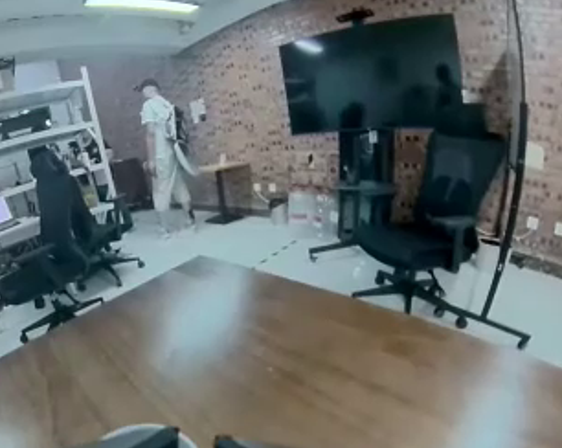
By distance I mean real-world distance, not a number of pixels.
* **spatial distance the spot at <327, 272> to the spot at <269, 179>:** 1768 mm
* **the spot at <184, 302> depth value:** 433 mm
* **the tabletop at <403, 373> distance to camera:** 285 mm
